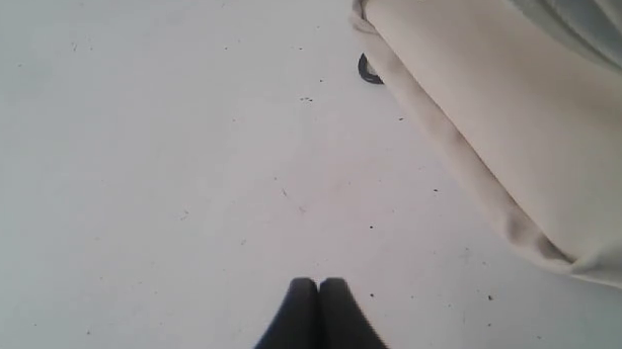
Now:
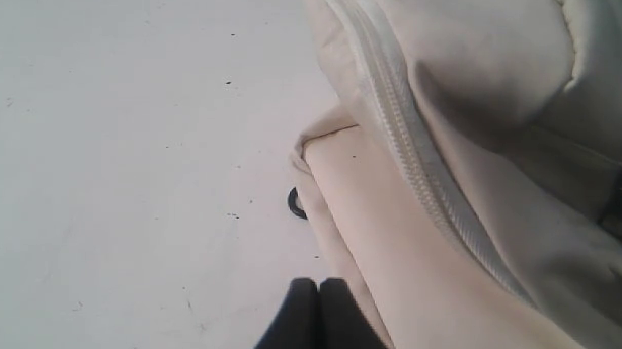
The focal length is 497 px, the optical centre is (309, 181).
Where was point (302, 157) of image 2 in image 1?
[363, 17]
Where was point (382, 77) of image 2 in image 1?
out of view
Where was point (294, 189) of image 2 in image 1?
[362, 55]
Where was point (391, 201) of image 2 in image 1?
[473, 37]
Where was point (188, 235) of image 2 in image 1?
[267, 128]
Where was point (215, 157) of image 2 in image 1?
[274, 45]
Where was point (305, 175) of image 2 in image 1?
[371, 36]
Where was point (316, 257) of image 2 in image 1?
[400, 119]
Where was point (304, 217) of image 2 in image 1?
[379, 82]
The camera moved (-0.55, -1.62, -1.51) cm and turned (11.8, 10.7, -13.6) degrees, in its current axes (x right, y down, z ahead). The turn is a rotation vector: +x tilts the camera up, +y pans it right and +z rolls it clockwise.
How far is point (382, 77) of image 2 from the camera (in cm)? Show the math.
Match in image 1: out of view, so can't triangulate
Depth by eye ≈ 13.8 cm
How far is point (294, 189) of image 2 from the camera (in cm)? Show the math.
Match in image 1: (362, 55)
Lens distortion: small
Without the rotation = (362, 55) rotated by (-11.8, -10.7, 13.6) degrees = (285, 164)
Disparity in y = 164 − 189 = -25 px
Pixels from centre = 164 − 181 = -17 px
Depth = (focal length × move down − pixels from centre × move ahead) / disparity = (497 × (-1.62) − (-17) × (-1.51)) / (-25) = (-805.14 − 25.67) / (-25) = -830.81 / (-25) = 33.2 cm
